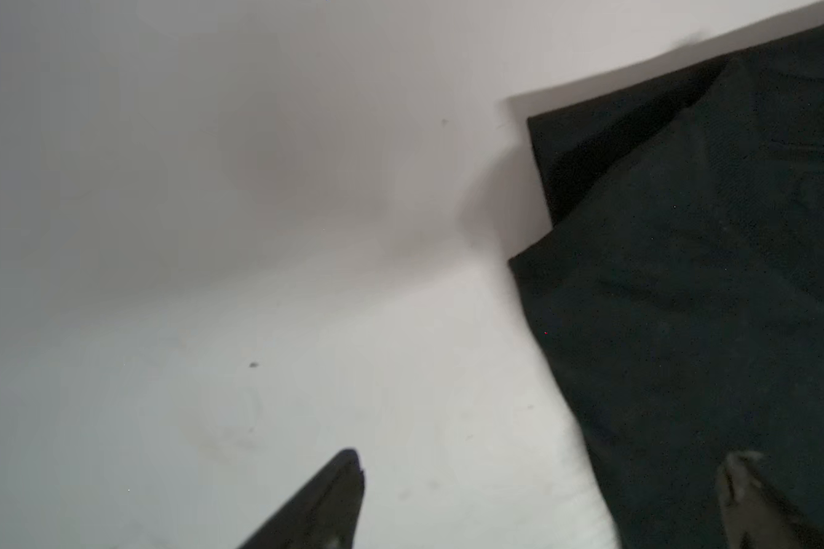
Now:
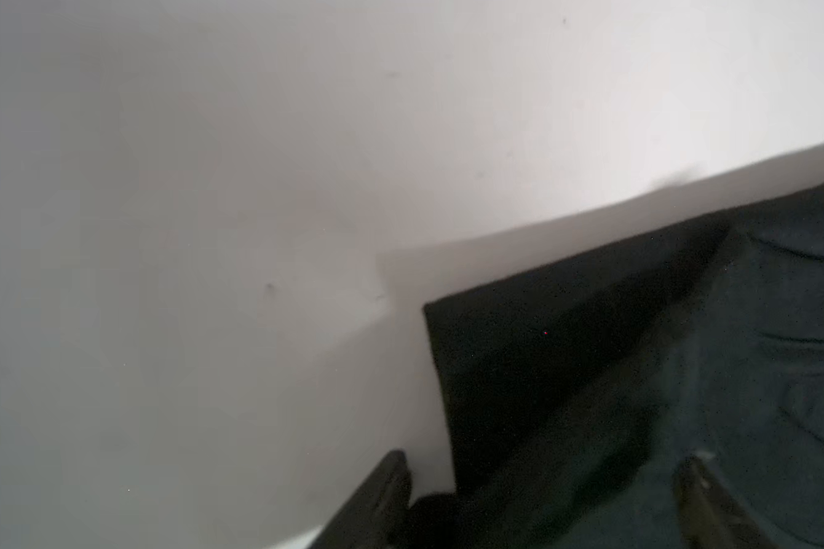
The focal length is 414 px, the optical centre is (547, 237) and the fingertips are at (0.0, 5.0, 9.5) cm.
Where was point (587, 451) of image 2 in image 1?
[627, 210]
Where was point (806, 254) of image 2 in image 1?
[799, 77]
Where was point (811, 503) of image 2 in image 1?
out of view
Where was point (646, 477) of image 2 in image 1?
[677, 232]
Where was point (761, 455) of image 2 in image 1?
[777, 232]
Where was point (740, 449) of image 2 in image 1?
[756, 224]
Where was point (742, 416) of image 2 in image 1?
[755, 200]
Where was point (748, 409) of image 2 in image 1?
[760, 195]
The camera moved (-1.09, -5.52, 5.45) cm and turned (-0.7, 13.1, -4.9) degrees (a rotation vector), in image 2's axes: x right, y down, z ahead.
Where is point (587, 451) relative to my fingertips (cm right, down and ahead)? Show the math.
Same point in image 1: (627, 210)
Lens distortion: small
Without the rotation = (627, 210) rotated by (0.7, -13.1, 4.9) degrees = (534, 208)
Parallax in y = 208 − 451 = -243 px
Pixels from centre = 208 − 237 = -29 px
Depth = (focal length × move down − pixels from centre × move ahead) ÷ parallax = (414 × (-5.52) − (-29) × 5.45) ÷ (-243) = (-2285.28 − (-158.05)) ÷ (-243) = -2127.23 ÷ (-243) = 8.8 cm
Right of the camera ≈ 0.9 cm
Down from the camera ≈ 4.3 cm
From the fingertips = (right, down, depth) − fingertips = (0.9, 4.3, 8.8) − (0.0, 5.0, 9.5) = (0.9, -0.7, -0.7) cm
Would closing now pinch that exact spot? maybe
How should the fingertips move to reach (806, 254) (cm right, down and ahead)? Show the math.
Same point in image 1: (799, 77)
Lens distortion: small, but non-square pixels can throw off triangulation
Estimated depth ≈ 12.0 cm
Right of the camera = (x − centre x) × depth ÷ focal length = (806 − 547) × 12.0 ÷ 414 = 7.5 cm
Down from the camera = (y − centre y) × depth ÷ focal length = (254 − 237) × 12.0 ÷ 414 = 0.5 cm
From the fingertips = (right, down, depth) − fingertips = (7.5, 0.5, 12.0) − (0.0, 5.0, 9.5) = (7.5, -4.5, 2.5) cm
Would closing now pinch that exact spot? no
